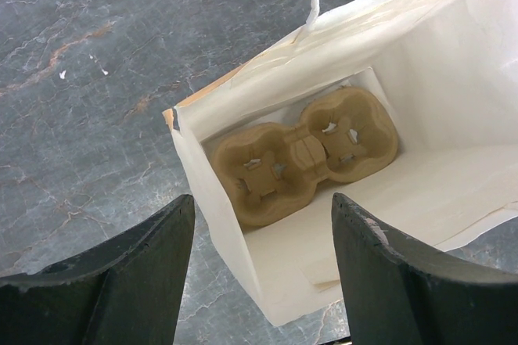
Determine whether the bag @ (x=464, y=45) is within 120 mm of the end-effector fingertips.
No.
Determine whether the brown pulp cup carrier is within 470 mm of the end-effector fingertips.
Yes.
